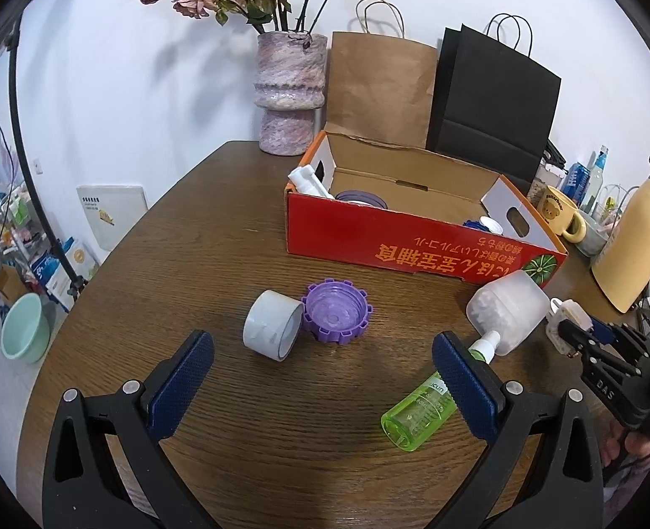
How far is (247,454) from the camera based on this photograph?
0.122m

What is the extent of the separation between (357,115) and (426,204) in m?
0.217

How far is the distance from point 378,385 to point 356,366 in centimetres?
2.2

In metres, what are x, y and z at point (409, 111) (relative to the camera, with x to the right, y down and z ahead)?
(0.158, -0.281, 0.399)

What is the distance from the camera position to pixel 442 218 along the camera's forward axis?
1.129 feet

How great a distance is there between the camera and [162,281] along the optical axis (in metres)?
0.211

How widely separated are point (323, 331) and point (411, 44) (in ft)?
1.607

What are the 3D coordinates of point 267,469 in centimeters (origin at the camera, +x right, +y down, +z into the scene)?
(-3.4, 12.4, 11.7)

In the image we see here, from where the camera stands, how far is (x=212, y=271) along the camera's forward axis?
0.751 feet

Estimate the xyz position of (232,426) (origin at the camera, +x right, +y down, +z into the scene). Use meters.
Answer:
(-0.058, 0.104, 0.134)

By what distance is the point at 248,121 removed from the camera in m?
0.499

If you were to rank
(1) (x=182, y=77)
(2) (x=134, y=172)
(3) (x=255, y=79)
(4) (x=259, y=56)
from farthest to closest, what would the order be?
1. (2) (x=134, y=172)
2. (1) (x=182, y=77)
3. (3) (x=255, y=79)
4. (4) (x=259, y=56)

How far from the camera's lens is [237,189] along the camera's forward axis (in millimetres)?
343

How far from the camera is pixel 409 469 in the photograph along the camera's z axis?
4.75 inches

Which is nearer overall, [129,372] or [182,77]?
[129,372]

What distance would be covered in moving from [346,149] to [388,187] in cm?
9.0

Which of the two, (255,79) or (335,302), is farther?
(255,79)

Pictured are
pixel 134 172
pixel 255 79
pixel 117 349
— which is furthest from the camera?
pixel 134 172

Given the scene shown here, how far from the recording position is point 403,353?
0.616 ft

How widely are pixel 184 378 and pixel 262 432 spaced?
0.089 metres

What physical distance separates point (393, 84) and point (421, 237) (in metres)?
0.341

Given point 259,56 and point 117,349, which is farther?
point 259,56

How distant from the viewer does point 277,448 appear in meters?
0.129
